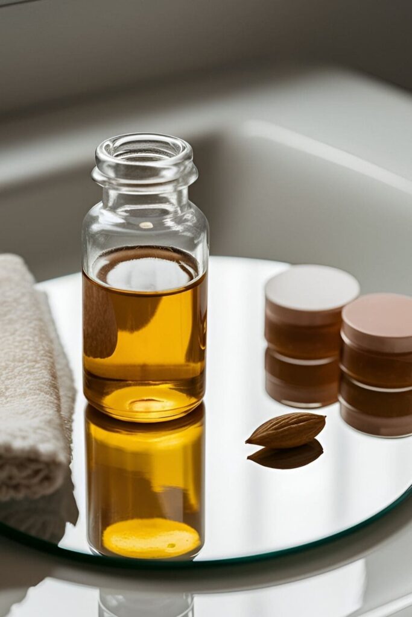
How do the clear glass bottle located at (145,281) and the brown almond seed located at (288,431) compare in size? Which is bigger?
the clear glass bottle
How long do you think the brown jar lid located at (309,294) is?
3.0cm
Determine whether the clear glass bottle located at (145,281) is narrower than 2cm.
no
